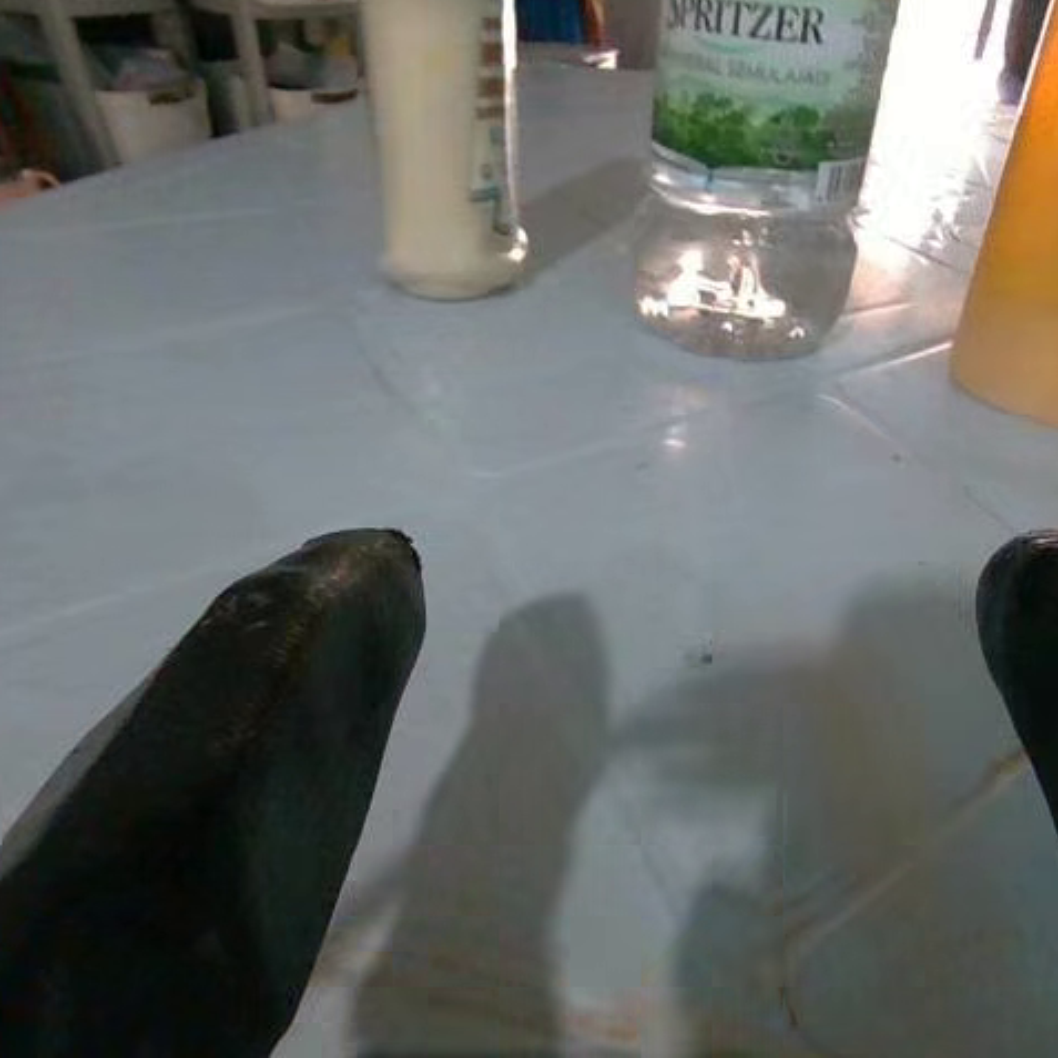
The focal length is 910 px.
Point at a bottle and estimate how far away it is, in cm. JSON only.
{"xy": [766, 76], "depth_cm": 21.6}
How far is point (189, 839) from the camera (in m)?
0.057
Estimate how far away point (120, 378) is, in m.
0.225
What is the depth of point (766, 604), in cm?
16.7
